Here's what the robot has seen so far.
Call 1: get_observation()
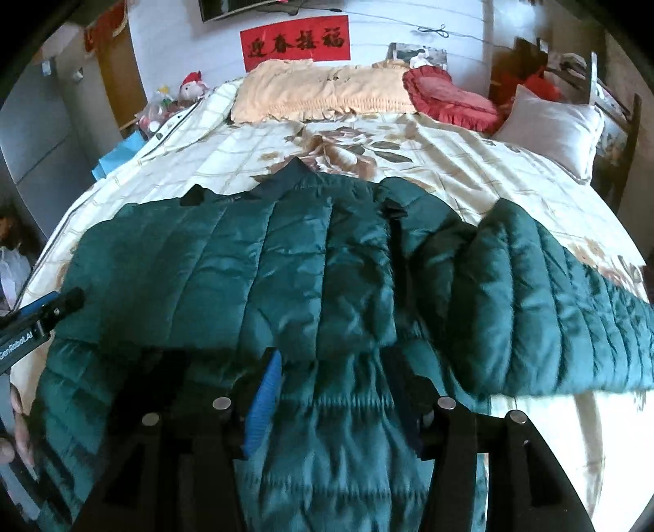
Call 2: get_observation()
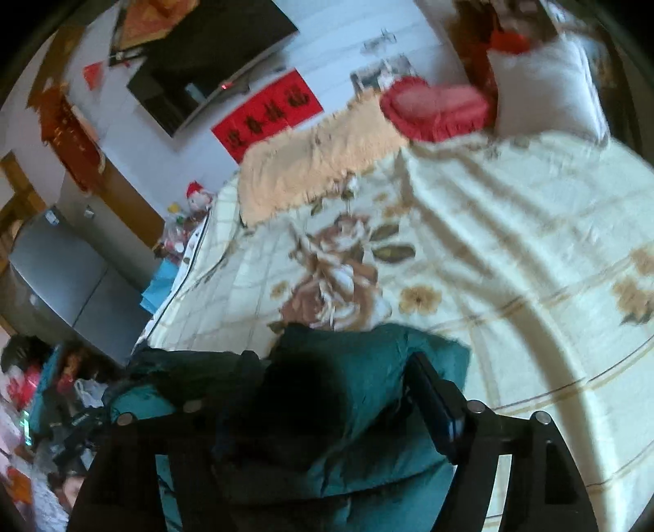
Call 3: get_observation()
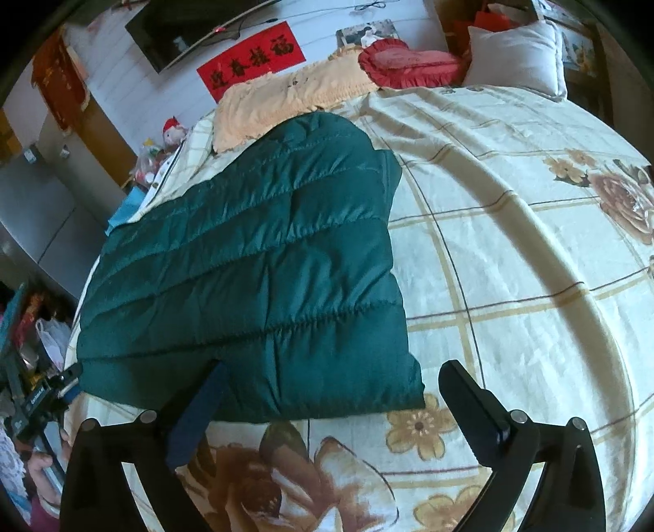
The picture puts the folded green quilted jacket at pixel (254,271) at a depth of 13.3 cm.
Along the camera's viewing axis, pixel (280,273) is 12.6 cm out.
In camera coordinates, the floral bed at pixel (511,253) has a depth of 14.8 cm.
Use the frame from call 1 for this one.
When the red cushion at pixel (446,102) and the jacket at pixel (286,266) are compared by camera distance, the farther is the red cushion.
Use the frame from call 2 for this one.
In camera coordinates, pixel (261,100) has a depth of 82.5 cm.
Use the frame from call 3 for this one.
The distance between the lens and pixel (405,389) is 10.5 cm.
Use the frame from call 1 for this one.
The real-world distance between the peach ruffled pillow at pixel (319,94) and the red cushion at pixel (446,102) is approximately 42.0 cm.
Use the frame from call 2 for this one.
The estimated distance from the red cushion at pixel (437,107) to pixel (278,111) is 66.3 cm.
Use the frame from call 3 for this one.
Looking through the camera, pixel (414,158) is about 25.0 cm away.
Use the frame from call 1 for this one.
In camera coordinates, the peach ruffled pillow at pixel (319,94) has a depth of 65.9 cm.
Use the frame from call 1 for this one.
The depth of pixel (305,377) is 14.1 cm.
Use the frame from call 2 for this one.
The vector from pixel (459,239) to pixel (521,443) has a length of 27.1 cm.
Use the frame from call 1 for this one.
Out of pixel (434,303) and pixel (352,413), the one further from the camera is pixel (434,303).
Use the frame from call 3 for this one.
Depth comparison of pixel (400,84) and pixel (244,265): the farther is pixel (400,84).
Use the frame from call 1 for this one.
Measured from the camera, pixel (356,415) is 12.4 cm away.
